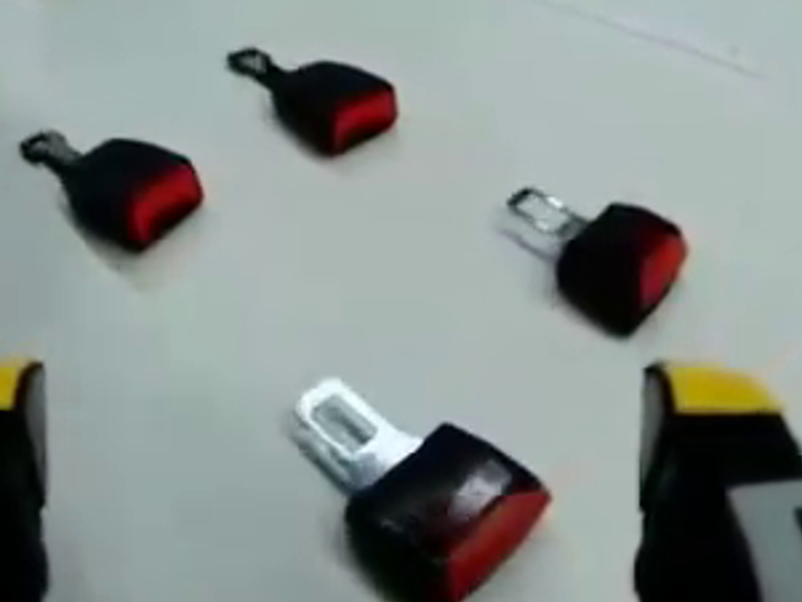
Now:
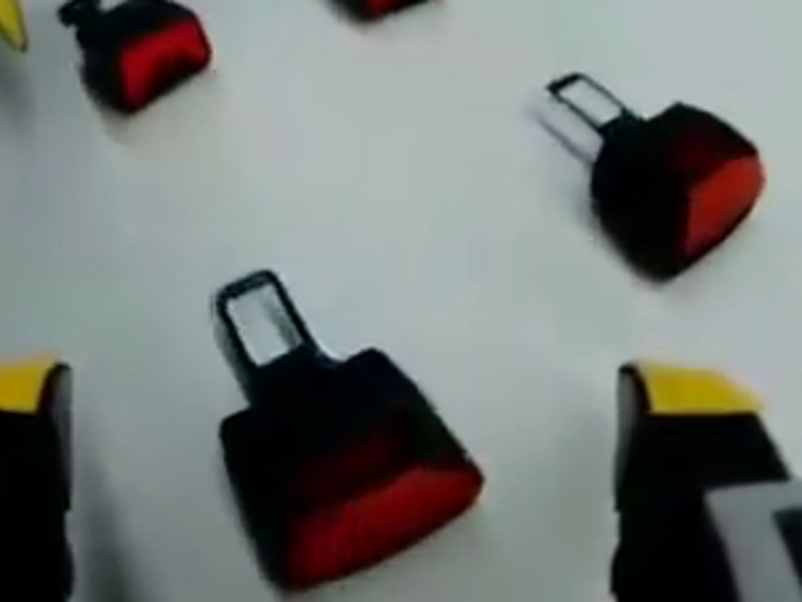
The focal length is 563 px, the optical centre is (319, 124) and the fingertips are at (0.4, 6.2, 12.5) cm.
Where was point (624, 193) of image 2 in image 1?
[588, 277]
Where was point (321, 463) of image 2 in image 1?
[439, 512]
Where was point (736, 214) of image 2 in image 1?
[669, 279]
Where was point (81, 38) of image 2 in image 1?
[61, 180]
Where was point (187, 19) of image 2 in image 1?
[182, 166]
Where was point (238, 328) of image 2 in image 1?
[321, 430]
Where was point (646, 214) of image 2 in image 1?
[604, 284]
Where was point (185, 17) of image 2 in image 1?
[179, 164]
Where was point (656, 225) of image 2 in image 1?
[616, 291]
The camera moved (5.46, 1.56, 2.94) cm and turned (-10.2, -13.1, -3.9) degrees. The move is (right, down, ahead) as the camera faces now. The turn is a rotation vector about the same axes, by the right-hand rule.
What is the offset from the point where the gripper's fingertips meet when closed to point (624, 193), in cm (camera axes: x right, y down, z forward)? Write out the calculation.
Same point in image 1: (588, 277)
Lens distortion: noticeable, but triangulation still works here
With the camera's turn undone = (588, 277) rotated by (10.2, 13.1, 3.9) degrees = (745, 212)
Parallax in x = 745 - 624 = 121 px
Pixels from centre = 745 - 319 = 426 px
Depth = (focal length * move right - pixels from centre * move ahead) / parallax = (563 * 5.46 - 426 * 2.94) / 121 = (3073.98 - 1252.44) / 121 = 1821.54 / 121 = 15.1 cm
Right of the camera ≈ 9.2 cm
Down from the camera ≈ 2.1 cm
Offset = (right, down, depth) - fingertips = (9.2, 2.1, 15.1) - (0.4, 6.2, 12.5) = (8.8, -4.1, 2.6) cm
Is that point where the fingertips would close? no
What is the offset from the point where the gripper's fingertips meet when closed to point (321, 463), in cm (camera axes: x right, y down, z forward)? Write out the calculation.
Same point in image 1: (439, 512)
Lens distortion: too large to triangulate
Depth by eye ≈ 10.1 cm
Right of the camera ≈ 0.0 cm
Down from the camera ≈ 7.0 cm
Offset = (right, down, depth) - fingertips = (0.0, 7.0, 10.1) - (0.4, 6.2, 12.5) = (-0.4, 0.8, -2.4) cm
Is that point where the fingertips would close? yes
